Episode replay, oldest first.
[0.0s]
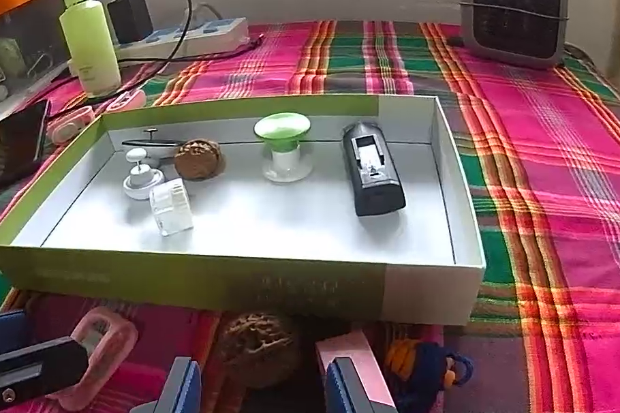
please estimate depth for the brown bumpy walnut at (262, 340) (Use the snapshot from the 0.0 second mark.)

Roughly 144 millimetres

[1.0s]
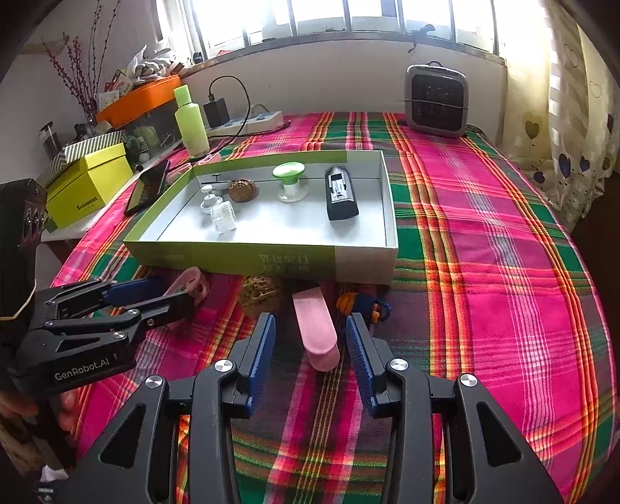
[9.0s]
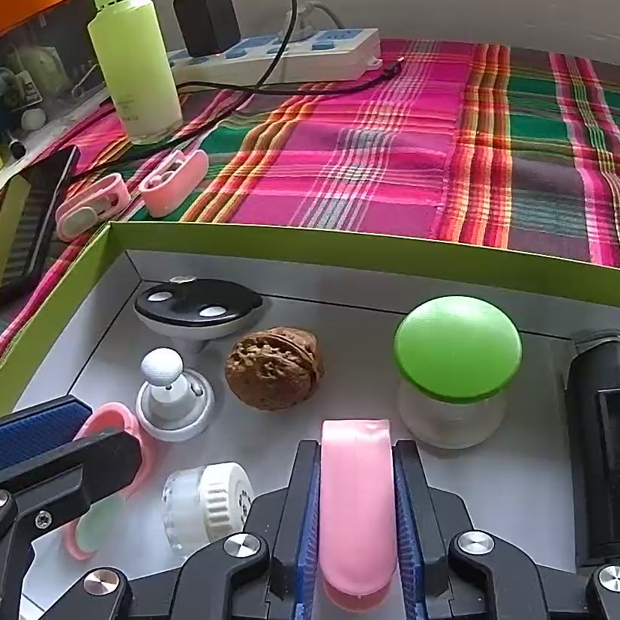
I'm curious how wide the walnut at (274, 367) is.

Roughly 29 millimetres

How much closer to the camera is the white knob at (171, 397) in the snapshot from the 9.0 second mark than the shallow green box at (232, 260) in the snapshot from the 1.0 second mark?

33 millimetres

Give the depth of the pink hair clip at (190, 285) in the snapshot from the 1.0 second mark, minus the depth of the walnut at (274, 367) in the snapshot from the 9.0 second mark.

34 millimetres

